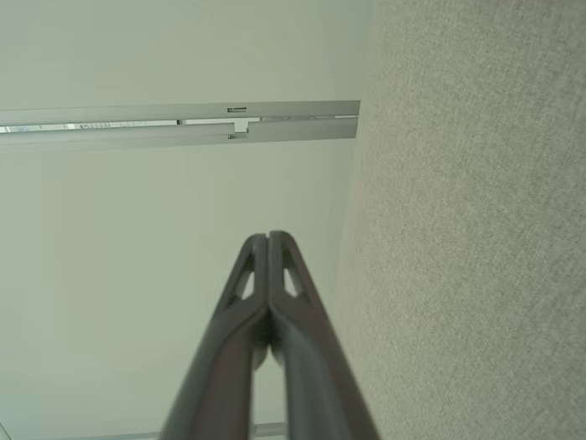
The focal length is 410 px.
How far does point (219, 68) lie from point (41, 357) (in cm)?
84.0

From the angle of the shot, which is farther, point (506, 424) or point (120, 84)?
point (120, 84)

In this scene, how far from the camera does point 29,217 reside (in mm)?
763

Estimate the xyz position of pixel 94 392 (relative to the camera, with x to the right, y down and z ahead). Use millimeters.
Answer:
(-536, 468, 1076)

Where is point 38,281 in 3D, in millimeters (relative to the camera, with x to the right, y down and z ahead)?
(-551, 134, 849)

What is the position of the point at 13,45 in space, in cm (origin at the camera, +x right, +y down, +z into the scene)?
(-43.9, -27.6, 60.2)

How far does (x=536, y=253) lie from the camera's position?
0.597 feet

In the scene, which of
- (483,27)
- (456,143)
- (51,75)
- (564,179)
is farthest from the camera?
(51,75)

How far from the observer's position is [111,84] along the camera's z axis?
0.657 meters

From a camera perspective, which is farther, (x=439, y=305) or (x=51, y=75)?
(x=51, y=75)

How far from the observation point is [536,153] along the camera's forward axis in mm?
177

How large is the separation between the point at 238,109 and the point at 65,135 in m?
0.302

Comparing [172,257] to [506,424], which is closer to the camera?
[506,424]

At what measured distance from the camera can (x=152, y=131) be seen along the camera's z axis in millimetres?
697

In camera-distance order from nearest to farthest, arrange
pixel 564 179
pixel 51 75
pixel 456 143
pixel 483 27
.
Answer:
pixel 564 179 < pixel 483 27 < pixel 456 143 < pixel 51 75

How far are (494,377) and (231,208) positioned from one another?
25.78 inches

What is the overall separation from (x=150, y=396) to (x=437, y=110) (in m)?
1.126

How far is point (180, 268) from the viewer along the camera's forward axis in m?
0.883

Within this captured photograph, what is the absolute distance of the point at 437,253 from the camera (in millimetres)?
259

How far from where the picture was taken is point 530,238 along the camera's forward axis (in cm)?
18.4

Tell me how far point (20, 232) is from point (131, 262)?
22.6 centimetres

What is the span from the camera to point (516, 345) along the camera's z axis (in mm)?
197

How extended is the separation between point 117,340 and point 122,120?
56.4 centimetres
